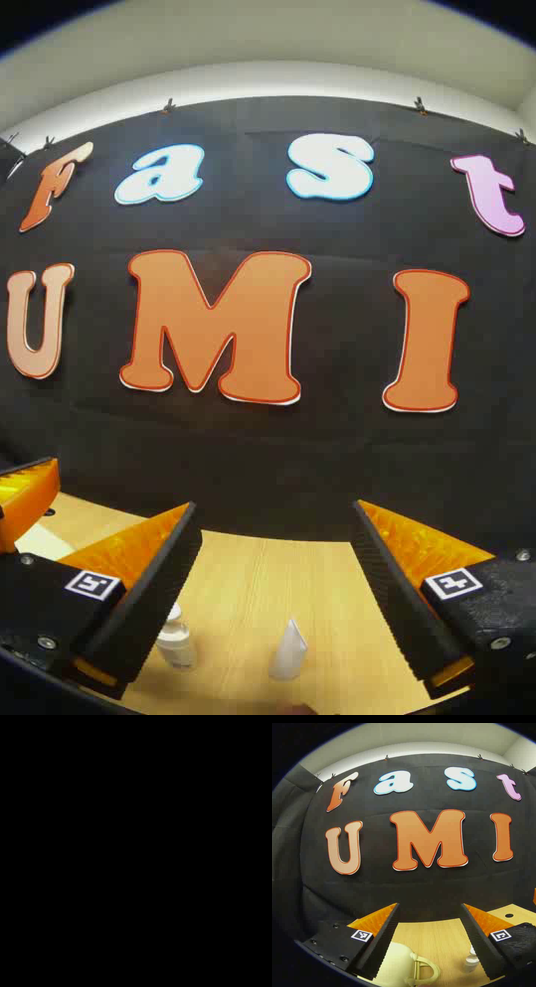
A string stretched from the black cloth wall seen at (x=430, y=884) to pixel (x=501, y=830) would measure 21.6 centimetres.
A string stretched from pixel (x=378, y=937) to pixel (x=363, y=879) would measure 18.7 centimetres.
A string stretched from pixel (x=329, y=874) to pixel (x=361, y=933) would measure 25.4 centimetres.
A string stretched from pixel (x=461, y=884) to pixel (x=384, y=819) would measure 22.0 centimetres.
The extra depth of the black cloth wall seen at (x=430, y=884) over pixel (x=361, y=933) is 15.3 centimetres.
